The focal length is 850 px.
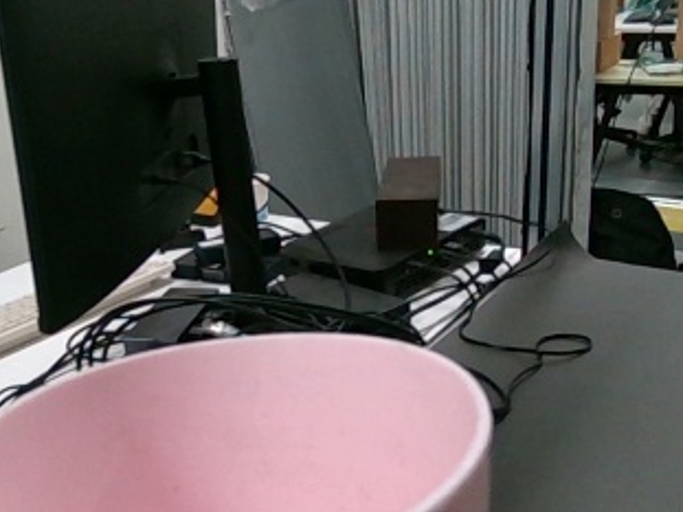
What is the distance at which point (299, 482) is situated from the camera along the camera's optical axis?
0.132 m

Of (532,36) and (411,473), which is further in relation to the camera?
(532,36)

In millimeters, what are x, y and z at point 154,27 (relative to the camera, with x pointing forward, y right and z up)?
(887, -192, 234)

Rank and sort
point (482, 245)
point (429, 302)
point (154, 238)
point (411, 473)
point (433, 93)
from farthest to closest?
point (433, 93) → point (482, 245) → point (429, 302) → point (154, 238) → point (411, 473)

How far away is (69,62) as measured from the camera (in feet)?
2.323

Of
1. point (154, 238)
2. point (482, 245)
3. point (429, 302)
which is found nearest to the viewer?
point (154, 238)

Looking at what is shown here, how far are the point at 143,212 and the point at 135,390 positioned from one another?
76.0 cm

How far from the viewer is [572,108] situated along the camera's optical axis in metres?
1.152

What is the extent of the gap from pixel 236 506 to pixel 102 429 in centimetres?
2.5

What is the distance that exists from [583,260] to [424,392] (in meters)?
1.117

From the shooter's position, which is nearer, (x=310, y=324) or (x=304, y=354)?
(x=304, y=354)

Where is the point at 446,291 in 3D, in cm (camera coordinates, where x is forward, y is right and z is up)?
(108.1, 13.3, -4.6)

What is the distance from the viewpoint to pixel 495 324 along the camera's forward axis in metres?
1.007

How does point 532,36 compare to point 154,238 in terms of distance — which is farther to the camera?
point 532,36

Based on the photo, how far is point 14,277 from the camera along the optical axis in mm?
1291

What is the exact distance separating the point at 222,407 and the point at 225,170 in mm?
797

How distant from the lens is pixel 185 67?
0.974m

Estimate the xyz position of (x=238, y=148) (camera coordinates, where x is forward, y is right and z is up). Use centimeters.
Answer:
(90.7, -10.9, 11.2)

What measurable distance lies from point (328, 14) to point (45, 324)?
1.954 meters

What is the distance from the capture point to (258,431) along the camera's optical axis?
0.132 meters

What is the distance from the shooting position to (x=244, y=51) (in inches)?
86.01

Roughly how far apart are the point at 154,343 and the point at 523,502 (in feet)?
1.442

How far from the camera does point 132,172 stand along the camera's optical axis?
839 millimetres
